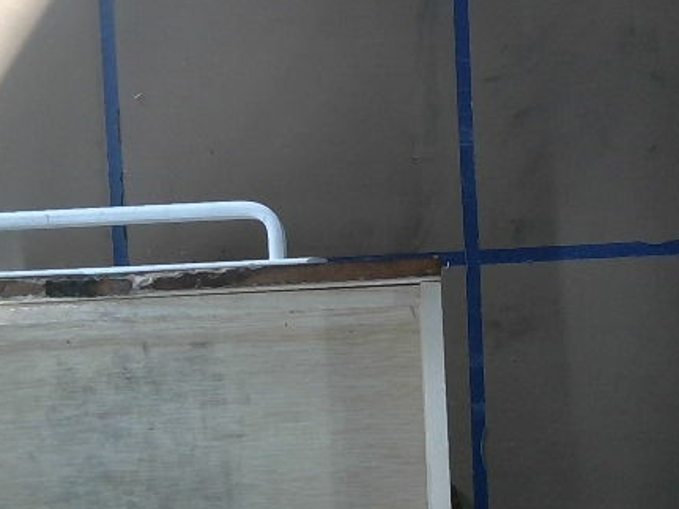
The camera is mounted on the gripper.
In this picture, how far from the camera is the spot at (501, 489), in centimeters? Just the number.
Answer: 50.0
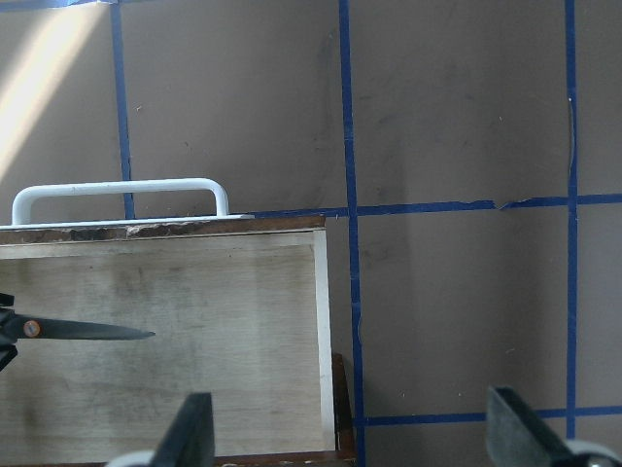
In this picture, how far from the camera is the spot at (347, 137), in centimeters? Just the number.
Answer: 48.4
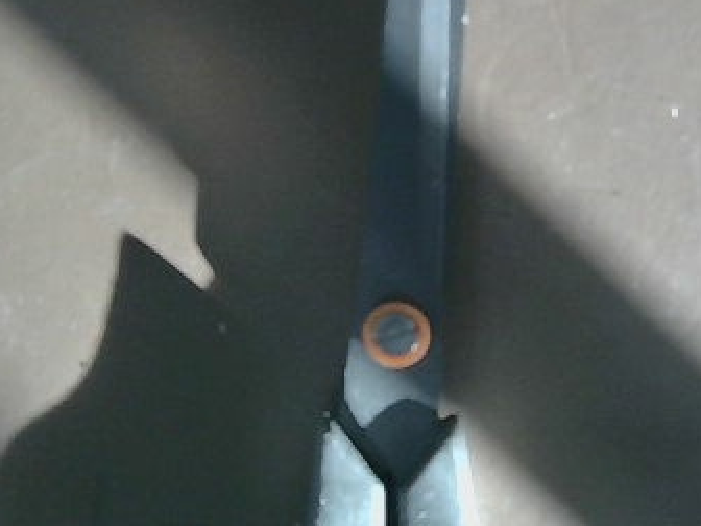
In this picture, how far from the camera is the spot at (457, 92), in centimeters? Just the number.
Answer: 15.0
